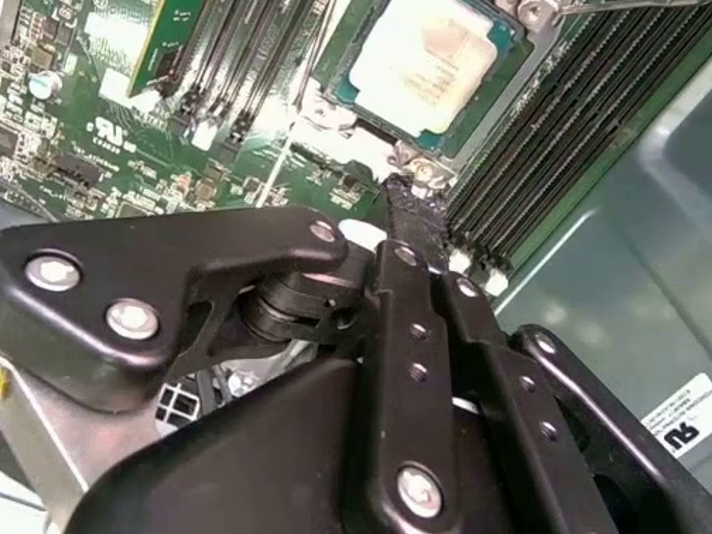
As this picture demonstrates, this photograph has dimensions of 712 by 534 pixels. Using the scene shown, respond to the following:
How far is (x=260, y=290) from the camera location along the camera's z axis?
0.352 ft

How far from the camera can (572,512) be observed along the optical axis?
71 millimetres

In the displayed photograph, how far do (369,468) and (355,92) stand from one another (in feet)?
0.562

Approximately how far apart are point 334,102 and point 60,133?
0.372 ft

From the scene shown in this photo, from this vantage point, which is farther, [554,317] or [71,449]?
[554,317]

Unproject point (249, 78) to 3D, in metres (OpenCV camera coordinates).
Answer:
(-0.040, -0.071, 0.209)

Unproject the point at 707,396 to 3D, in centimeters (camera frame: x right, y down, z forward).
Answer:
(9.5, 3.5, 15.0)

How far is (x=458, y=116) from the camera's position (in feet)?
0.706

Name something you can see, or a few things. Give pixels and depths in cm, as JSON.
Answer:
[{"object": "thin silver locking lever", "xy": [671, 2], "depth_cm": 19.0}, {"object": "cpu", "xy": [423, 43], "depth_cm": 19.7}]

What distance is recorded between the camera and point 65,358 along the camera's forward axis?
0.065 meters

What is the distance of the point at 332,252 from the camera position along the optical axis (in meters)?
0.112

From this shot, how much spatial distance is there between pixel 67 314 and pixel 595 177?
0.216m

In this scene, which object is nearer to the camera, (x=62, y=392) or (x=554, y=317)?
(x=62, y=392)

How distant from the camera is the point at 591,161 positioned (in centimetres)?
22.3

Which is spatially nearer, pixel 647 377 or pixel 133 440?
pixel 133 440

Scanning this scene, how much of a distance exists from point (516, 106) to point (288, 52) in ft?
0.291

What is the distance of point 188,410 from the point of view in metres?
0.252

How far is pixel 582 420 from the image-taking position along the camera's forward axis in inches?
4.20
